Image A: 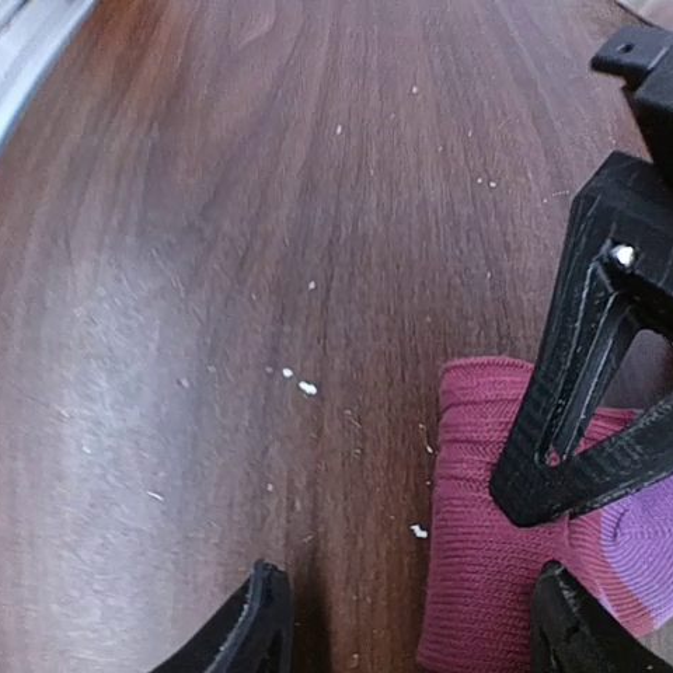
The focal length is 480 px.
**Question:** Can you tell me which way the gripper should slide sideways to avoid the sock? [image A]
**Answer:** left

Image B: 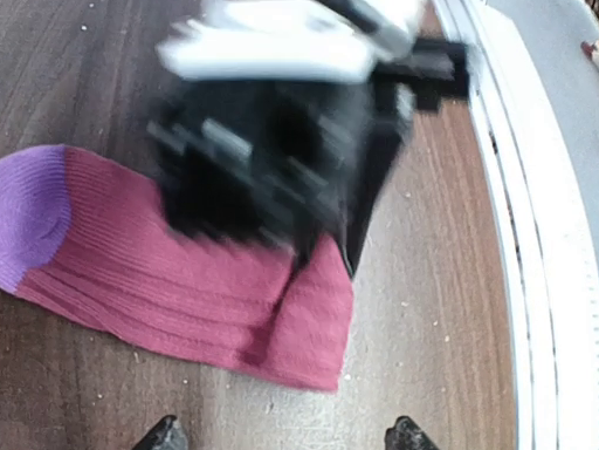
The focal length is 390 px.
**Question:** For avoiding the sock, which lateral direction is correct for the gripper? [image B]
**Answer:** right

